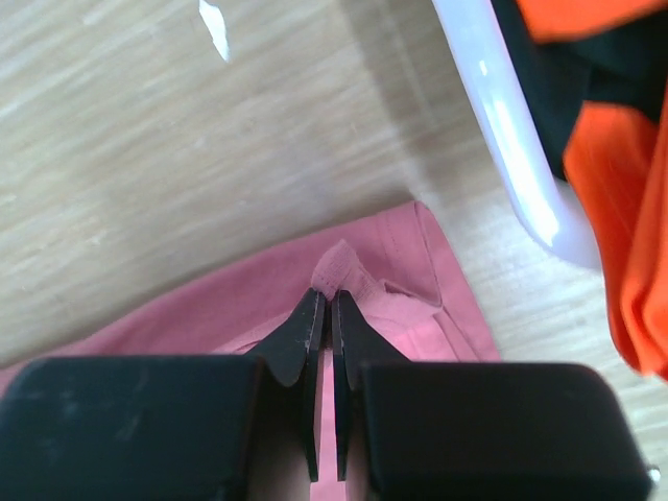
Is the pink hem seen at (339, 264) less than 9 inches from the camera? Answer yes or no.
yes
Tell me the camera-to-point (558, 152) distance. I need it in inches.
5.3 inches
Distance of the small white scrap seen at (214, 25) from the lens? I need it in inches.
8.5 inches
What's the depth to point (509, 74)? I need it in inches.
4.7 inches
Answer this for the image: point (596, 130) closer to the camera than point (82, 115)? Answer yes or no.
yes
